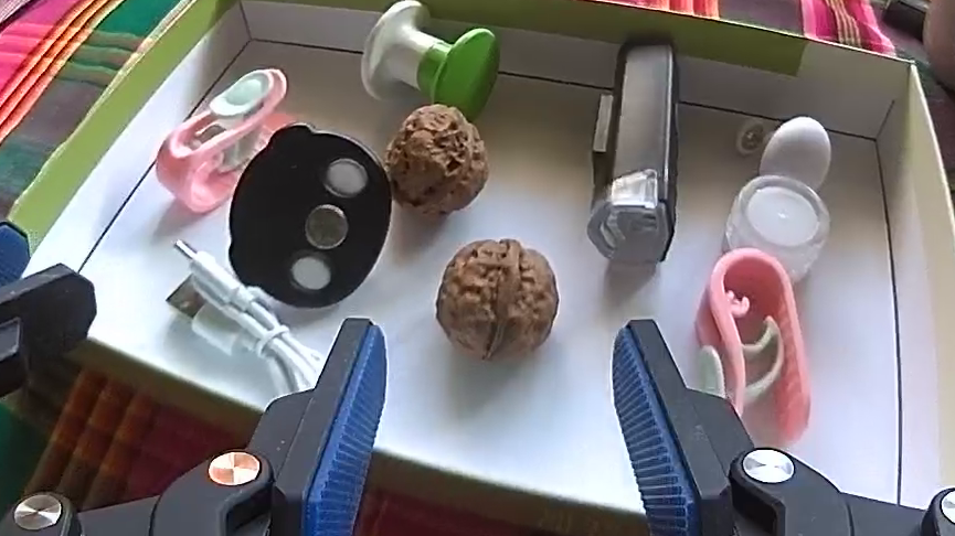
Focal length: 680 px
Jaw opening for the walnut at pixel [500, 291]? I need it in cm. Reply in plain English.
Edge to edge, the walnut at pixel [500, 291] spans 2.8 centimeters.
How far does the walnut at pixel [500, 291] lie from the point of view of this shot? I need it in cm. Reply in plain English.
The walnut at pixel [500, 291] lies at roughly 15.0 centimeters from the camera.
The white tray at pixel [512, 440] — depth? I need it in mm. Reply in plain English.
Looking through the camera, the white tray at pixel [512, 440] is about 149 millimeters away.
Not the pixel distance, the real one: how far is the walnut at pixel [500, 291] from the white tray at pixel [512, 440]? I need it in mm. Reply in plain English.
Between the walnut at pixel [500, 291] and the white tray at pixel [512, 440], the distance is 36 millimeters.
